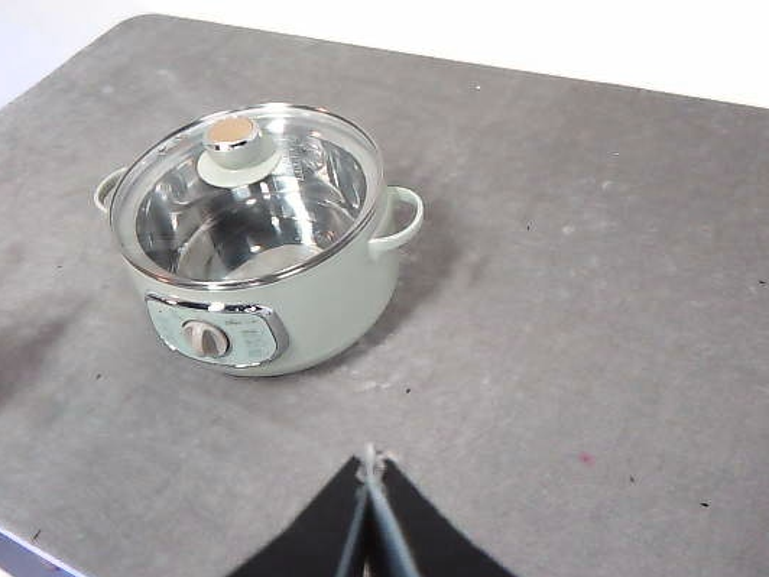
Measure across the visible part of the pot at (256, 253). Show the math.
Real span ≈ 22.3 cm
Edge pixels: (140, 297), (385, 182)
Apparent span = √((385 - 140)² + (297 - 182)²) = 271 px
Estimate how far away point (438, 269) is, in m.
0.658
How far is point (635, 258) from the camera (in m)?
0.637
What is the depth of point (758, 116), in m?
0.744
